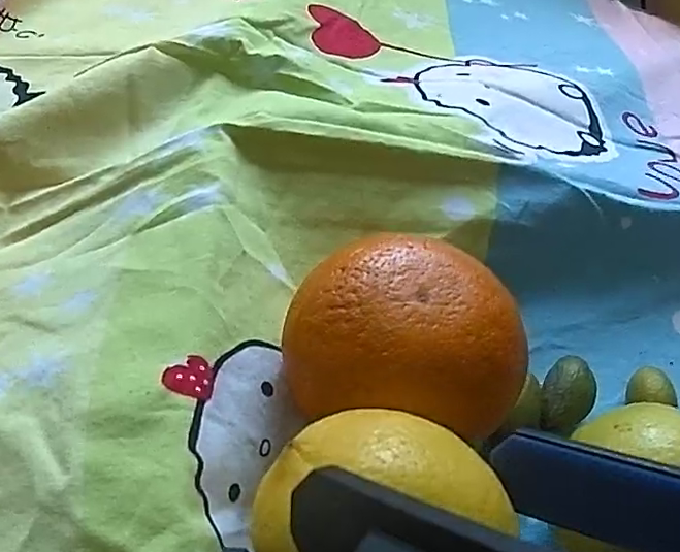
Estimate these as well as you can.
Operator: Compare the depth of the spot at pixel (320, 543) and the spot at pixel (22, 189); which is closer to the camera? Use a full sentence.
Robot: Comparing how far the spot at pixel (320, 543) and the spot at pixel (22, 189) are from the camera, the nearer is the spot at pixel (320, 543).
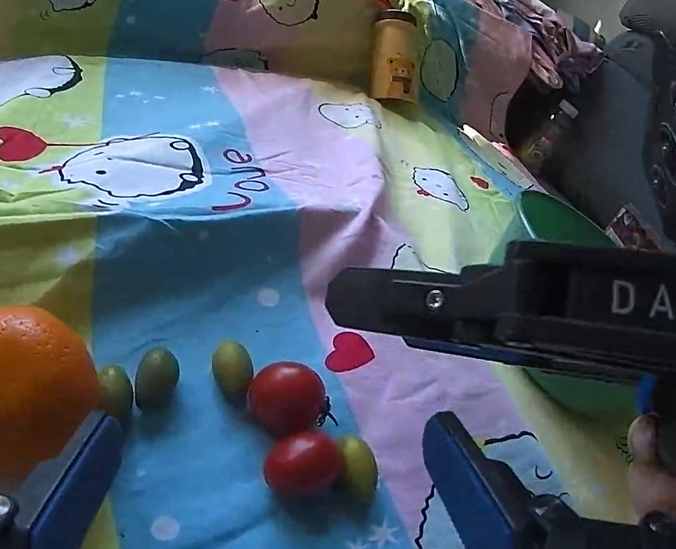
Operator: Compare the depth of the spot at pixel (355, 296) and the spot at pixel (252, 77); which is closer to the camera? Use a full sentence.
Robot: Comparing how far the spot at pixel (355, 296) and the spot at pixel (252, 77) are from the camera, the nearer is the spot at pixel (355, 296).
